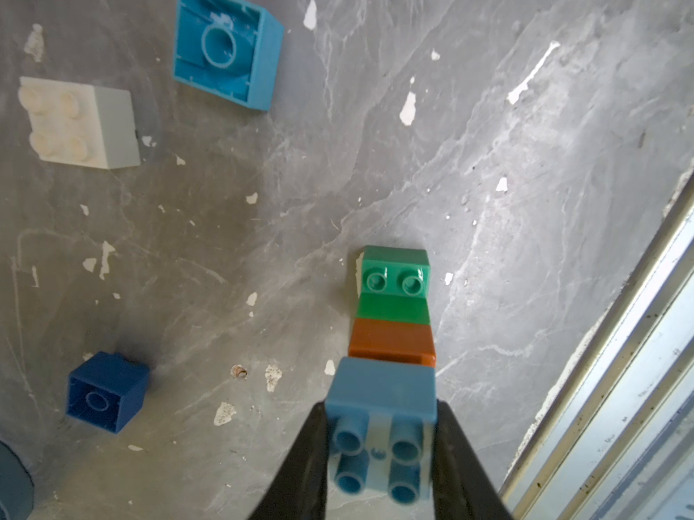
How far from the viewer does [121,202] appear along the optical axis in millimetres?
167

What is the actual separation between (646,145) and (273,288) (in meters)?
0.19

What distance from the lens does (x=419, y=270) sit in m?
0.13

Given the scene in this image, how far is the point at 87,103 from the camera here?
0.13 m

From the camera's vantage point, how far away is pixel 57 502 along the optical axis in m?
0.27

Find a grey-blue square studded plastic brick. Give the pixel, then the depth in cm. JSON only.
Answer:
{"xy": [383, 391], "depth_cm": 8.7}

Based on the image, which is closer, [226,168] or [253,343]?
[226,168]

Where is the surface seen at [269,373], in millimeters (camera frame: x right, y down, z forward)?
(-46, 65, 191)

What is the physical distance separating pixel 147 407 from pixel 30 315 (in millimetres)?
87

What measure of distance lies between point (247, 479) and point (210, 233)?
174mm

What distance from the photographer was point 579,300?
0.14 m

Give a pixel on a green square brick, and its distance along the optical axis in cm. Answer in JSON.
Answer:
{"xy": [392, 312], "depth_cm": 12.3}

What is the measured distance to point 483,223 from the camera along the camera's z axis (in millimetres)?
140

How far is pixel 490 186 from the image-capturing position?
0.438 feet

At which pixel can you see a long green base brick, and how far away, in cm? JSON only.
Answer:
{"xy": [392, 274], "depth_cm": 13.4}

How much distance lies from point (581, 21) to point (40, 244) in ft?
0.94

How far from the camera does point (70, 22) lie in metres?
0.14

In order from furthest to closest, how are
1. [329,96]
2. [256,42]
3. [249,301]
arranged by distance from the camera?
[249,301]
[329,96]
[256,42]

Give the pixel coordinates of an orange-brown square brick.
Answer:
[390,343]

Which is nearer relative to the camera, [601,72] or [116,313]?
[601,72]

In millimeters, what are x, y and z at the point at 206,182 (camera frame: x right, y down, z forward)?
(-69, -36, 156)
